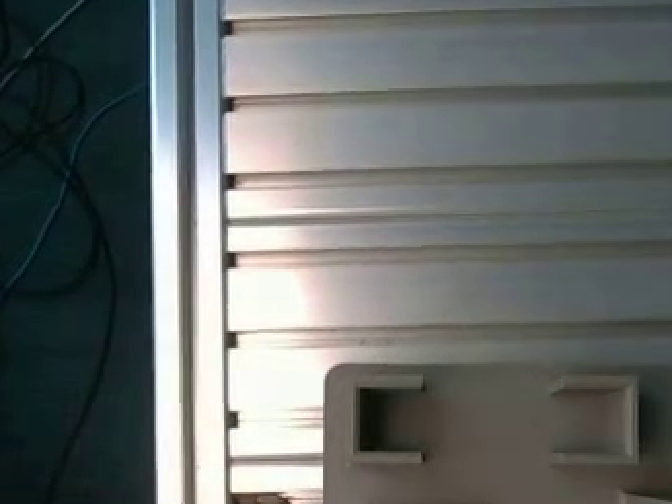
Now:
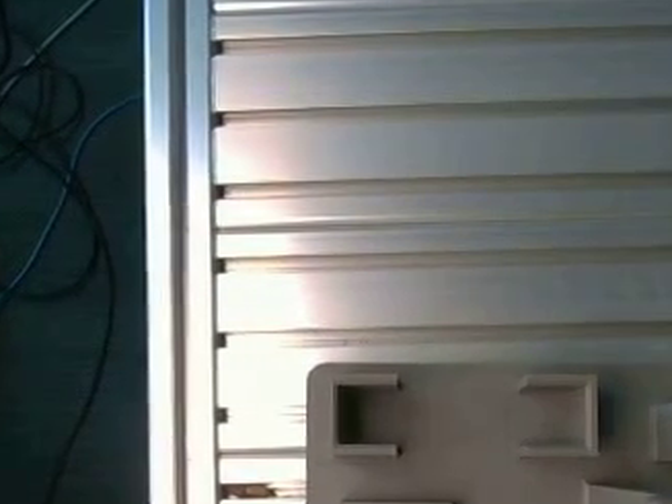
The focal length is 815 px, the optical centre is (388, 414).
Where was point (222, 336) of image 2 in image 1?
[234, 335]
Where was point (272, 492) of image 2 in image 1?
[286, 502]
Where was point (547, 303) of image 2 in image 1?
[580, 300]
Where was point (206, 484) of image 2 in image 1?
[216, 492]
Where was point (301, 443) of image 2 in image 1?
[317, 449]
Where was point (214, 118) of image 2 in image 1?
[225, 103]
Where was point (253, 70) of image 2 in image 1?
[265, 53]
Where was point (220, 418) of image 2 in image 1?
[232, 422]
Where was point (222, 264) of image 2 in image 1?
[234, 258]
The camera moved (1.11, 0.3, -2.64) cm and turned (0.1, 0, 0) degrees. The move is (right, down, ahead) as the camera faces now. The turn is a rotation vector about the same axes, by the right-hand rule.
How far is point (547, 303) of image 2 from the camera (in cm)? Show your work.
Match in image 1: (580, 300)
Lens distortion: small
Without the rotation = (580, 300) rotated by (-0.1, 0, 0) degrees = (580, 301)
Parallax in x = 580 − 547 = 33 px
Pixels from centre = 580 − 388 = 192 px
Depth = (focal length × move right − pixels from centre × move ahead) / parallax = (815 × 1.11 − 192 × (-2.64)) / 33 = (904.65 − (-506.88)) / 33 = 1411.53 / 33 = 42.8 cm
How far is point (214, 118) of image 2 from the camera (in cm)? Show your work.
Match in image 1: (225, 103)
Lens distortion: small
Without the rotation = (225, 103) rotated by (-0.1, 0, 0) degrees = (225, 105)
Parallax in y = 105 − 118 = -13 px
Pixels from centre = 105 − 414 = -309 px
Depth = (focal length × move down − pixels from centre × move ahead) / parallax = (815 × 0.3 − (-309) × (-2.64)) / (-13) = (244.5 − 815.76) / (-13) = -571.26 / (-13) = 43.9 cm
